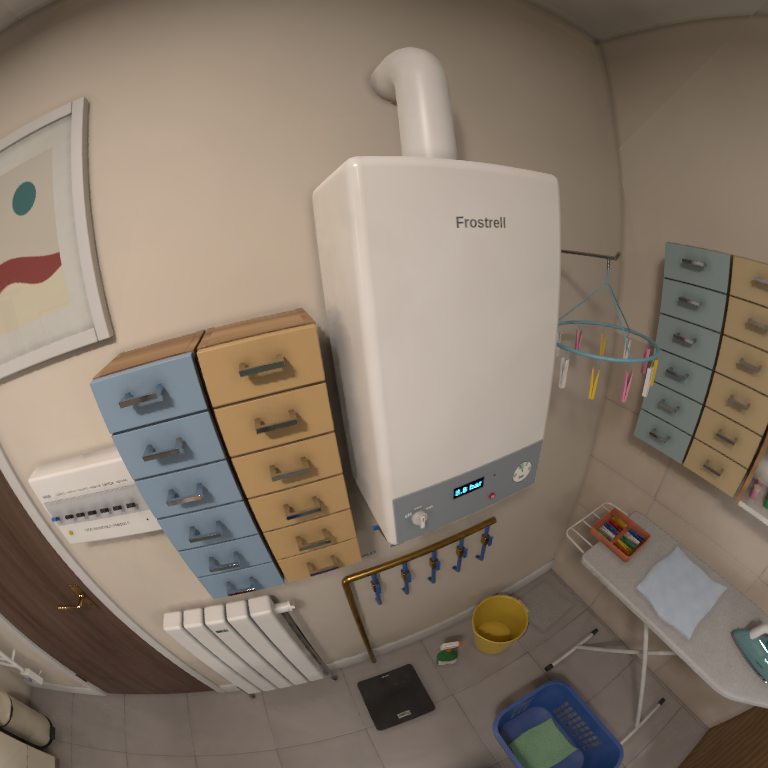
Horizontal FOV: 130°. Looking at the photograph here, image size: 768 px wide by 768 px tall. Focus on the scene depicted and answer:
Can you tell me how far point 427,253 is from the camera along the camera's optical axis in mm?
442

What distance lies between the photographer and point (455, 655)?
4.092 feet

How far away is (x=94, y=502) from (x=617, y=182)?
72.23 inches

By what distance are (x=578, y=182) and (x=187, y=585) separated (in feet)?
5.754

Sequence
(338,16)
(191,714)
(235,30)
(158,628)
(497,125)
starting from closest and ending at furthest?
(235,30) → (338,16) → (497,125) → (158,628) → (191,714)

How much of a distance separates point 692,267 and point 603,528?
94.1cm

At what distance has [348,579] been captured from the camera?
38.43 inches

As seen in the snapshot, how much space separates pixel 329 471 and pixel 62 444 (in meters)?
0.666

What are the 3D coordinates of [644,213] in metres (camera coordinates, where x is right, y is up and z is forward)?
(0.908, 0.595, 0.831)

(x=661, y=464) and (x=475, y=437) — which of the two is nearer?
(x=475, y=437)

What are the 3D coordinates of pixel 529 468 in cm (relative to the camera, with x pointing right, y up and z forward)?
(33.5, -19.4, 71.6)

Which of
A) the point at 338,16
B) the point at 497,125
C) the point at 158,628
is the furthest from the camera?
the point at 158,628

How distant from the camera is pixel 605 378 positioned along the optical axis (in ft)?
3.903

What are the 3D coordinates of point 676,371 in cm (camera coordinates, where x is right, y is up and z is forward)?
(88.6, 3.8, 76.0)

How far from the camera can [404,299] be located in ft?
1.494

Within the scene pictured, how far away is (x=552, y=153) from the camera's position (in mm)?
736

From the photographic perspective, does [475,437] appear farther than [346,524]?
No

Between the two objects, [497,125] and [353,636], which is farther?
[353,636]

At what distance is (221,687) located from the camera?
1.088m

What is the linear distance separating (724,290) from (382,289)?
36.20 inches

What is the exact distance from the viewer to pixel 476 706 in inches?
41.35

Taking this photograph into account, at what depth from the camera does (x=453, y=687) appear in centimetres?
116.9

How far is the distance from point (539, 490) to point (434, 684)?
111.4 centimetres
